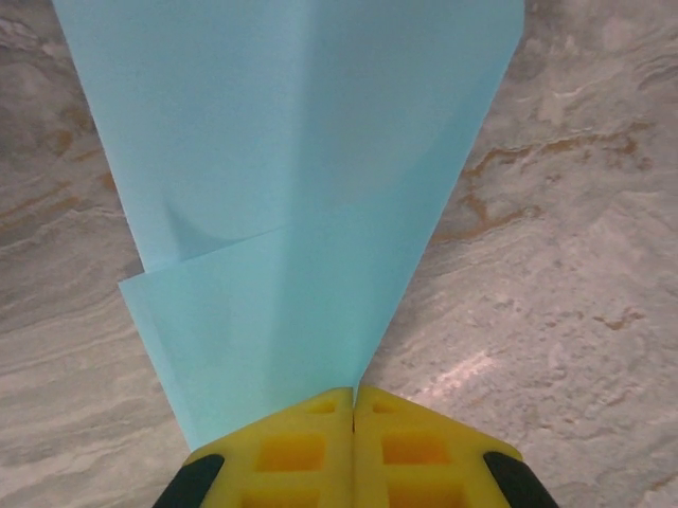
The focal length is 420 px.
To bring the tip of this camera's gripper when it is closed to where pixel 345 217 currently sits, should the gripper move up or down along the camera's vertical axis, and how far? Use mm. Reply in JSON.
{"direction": "up", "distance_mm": 44}

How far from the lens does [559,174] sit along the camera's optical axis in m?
0.112

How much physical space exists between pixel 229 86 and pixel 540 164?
0.082 meters

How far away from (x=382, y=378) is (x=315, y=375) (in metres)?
0.017

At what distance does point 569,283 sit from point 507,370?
29 millimetres

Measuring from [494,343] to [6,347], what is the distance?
109 mm

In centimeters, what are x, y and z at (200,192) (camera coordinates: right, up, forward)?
(-3.1, 1.4, 9.1)

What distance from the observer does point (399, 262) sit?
0.101 metres

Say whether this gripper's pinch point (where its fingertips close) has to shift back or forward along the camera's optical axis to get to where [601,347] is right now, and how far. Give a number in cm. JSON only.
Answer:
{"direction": "forward", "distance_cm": 2.0}

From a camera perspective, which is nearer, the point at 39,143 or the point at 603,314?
the point at 39,143

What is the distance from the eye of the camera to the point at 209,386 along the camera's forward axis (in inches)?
3.59

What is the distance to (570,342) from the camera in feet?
0.364

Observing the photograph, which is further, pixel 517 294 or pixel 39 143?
pixel 517 294

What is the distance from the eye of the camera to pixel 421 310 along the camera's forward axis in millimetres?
102

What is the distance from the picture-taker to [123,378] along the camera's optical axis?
0.288ft

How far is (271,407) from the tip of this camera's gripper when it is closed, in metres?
0.018

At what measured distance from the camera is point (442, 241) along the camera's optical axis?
10.4cm

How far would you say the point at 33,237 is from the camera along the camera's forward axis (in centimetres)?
8.5

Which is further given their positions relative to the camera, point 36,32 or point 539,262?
point 539,262

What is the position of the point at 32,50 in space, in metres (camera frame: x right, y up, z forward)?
(-0.065, 0.043, 0.086)

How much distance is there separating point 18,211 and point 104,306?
0.026m

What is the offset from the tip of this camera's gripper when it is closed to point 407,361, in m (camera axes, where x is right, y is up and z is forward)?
(0.014, 0.009, 0.008)

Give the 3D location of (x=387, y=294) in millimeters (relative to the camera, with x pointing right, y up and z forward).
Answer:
(10, -10, 100)

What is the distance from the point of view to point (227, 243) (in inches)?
3.64
